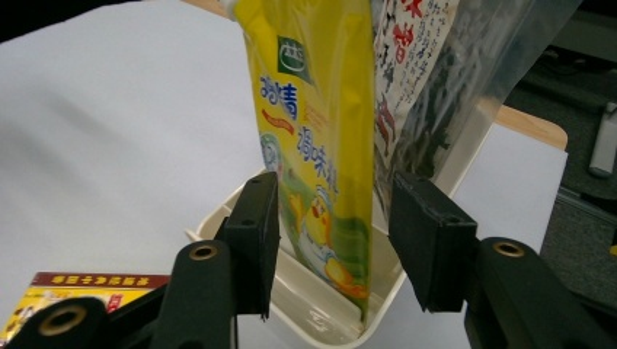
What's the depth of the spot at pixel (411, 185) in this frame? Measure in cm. Roughly 9.0 centimeters from the viewpoint.
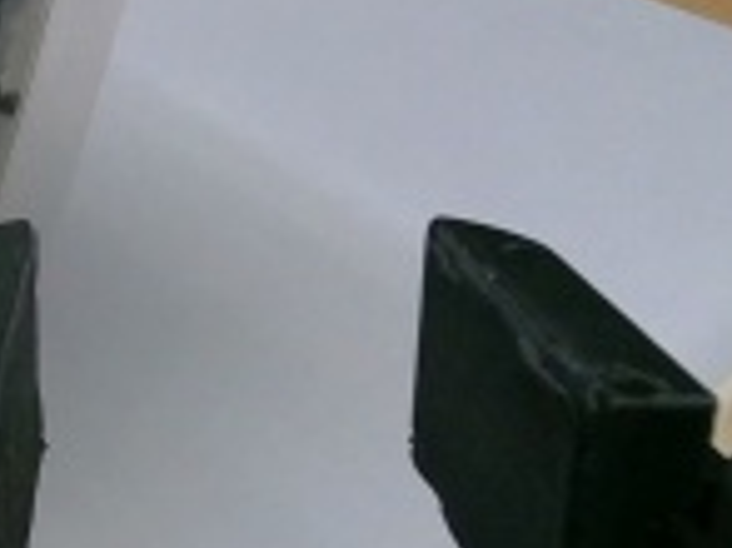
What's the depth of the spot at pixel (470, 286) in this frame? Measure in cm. Roughly 8.9 centimeters from the viewpoint.
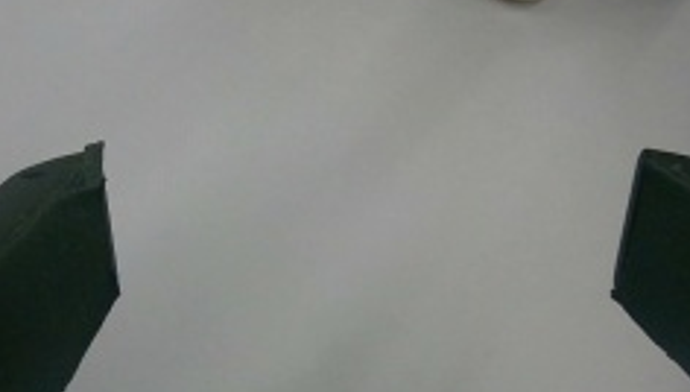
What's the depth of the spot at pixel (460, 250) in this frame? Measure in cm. Roughly 24.6 centimeters from the viewpoint.
